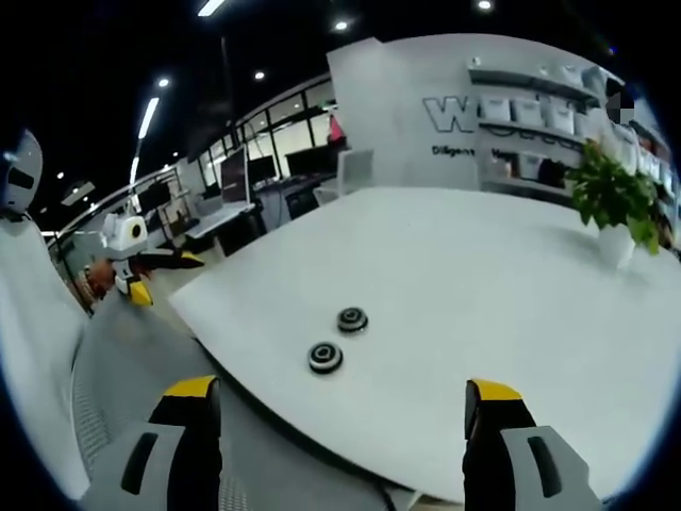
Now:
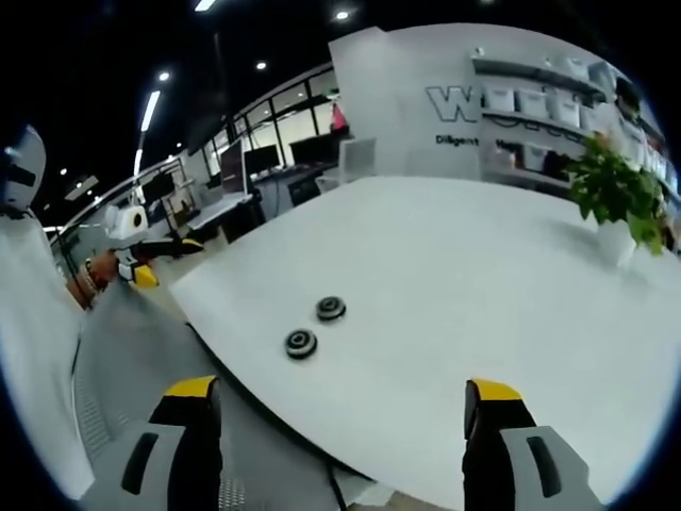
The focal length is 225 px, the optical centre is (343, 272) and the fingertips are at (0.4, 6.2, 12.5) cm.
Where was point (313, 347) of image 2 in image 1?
[339, 361]
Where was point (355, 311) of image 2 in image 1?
[374, 322]
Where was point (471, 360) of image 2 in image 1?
[480, 365]
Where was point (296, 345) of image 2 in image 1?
[320, 359]
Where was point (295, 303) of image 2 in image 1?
[307, 316]
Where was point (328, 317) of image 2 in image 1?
[350, 329]
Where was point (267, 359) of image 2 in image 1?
[287, 374]
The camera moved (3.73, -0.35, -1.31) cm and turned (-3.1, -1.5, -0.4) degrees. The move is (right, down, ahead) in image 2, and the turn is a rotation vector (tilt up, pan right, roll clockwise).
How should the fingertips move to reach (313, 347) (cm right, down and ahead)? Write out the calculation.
Match in image 1: (339, 361)
Lens distortion: small
Corrected for the turn = (339, 361) rotated by (3.1, 1.5, 0.4) degrees = (344, 347)
Parallax in x = 344 − 313 = 31 px
Pixels from centre = 344 − 343 = 1 px
Depth = (focal length × move right − pixels from centre × move ahead) ÷ parallax = (225 × 3.73 − 1 × (-1.31)) ÷ 31 = (839.25 − (-1.31)) ÷ 31 = 840.56 ÷ 31 = 27.1 cm
Right of the camera ≈ -3.7 cm
Down from the camera ≈ 9.5 cm
Offset = (right, down, depth) − fingertips = (-3.7, 9.5, 27.1) − (0.4, 6.2, 12.5) = (-4.1, 3.3, 14.6) cm
Between the fingers? no
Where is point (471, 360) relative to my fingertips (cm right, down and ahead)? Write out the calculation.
Match in image 1: (480, 365)
Lens distortion: too large to triangulate
Depth by eye ≈ 22.3 cm
Right of the camera ≈ 15.4 cm
Down from the camera ≈ 10.6 cm
Offset = (right, down, depth) − fingertips = (15.4, 10.6, 22.3) − (0.4, 6.2, 12.5) = (15.0, 4.4, 9.8) cm
Between the fingers? no
